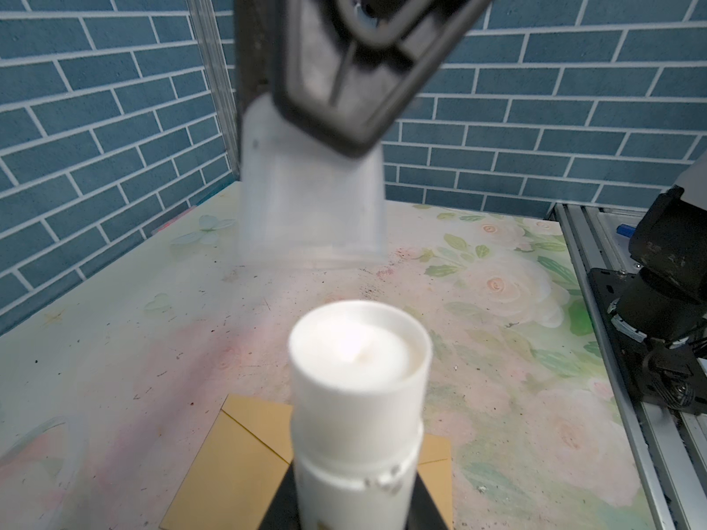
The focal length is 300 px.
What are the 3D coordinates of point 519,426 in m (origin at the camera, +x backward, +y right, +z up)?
(-0.272, 0.157, -0.143)

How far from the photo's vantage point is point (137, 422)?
11.12 inches

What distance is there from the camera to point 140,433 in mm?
274

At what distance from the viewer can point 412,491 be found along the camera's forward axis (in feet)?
0.22

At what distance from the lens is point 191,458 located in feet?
0.84

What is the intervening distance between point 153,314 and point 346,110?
0.45 m

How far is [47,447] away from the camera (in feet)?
0.87

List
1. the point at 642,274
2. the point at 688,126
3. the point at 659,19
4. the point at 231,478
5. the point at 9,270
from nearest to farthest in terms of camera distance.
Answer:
the point at 231,478, the point at 642,274, the point at 9,270, the point at 659,19, the point at 688,126

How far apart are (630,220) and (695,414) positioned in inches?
15.10

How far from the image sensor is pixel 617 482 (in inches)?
9.31

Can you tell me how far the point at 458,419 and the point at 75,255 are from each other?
60.7 cm

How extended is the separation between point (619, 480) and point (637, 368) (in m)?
0.12

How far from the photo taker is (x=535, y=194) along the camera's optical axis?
24.00 inches

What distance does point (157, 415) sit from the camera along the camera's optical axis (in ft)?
0.94

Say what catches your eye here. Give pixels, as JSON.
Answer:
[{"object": "cap", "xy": [311, 202]}, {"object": "uncapped white glue stick", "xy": [358, 390]}]

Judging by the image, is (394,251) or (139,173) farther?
(139,173)

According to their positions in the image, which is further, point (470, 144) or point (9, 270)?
point (470, 144)

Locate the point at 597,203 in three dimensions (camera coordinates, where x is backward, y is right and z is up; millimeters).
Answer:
(-583, 463, 107)
